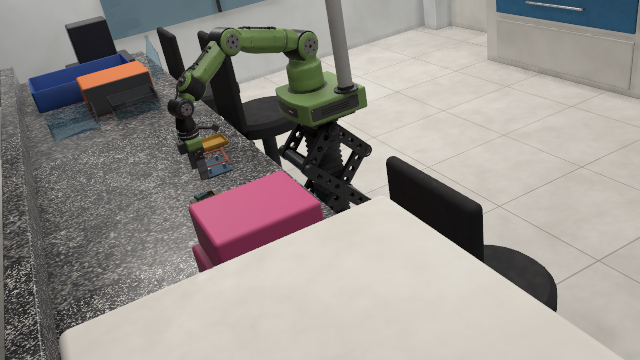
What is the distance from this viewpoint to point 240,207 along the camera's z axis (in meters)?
1.322

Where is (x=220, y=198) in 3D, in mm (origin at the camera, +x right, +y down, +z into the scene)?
(-241, 45, 1377)

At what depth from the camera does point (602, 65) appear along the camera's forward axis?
3912 millimetres

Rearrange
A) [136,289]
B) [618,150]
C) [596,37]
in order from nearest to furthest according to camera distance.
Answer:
[136,289]
[618,150]
[596,37]

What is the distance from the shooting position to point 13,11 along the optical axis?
173.18 inches

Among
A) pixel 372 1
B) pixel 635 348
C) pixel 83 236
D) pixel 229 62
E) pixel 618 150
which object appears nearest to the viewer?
pixel 83 236

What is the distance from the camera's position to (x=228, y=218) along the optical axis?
1.287 metres

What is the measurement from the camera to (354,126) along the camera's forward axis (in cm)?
414.7

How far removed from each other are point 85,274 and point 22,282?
0.713 ft

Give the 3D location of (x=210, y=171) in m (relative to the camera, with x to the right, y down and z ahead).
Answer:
(-0.397, -0.031, 2.058)

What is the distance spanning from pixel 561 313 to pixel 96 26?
3.048m

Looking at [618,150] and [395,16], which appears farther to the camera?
[395,16]

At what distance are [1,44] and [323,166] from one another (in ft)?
11.486

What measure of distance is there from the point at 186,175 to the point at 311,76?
23.19 inches

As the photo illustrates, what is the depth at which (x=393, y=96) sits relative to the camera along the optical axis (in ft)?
14.901

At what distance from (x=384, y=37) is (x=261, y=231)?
514.2 centimetres

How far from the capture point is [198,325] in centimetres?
78.8

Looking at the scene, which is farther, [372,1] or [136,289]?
[372,1]

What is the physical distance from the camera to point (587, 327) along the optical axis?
7.042 ft

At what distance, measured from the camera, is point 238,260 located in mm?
909

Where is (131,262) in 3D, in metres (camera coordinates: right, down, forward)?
(-0.549, 0.240, 1.652)

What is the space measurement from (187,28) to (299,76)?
3.369 meters
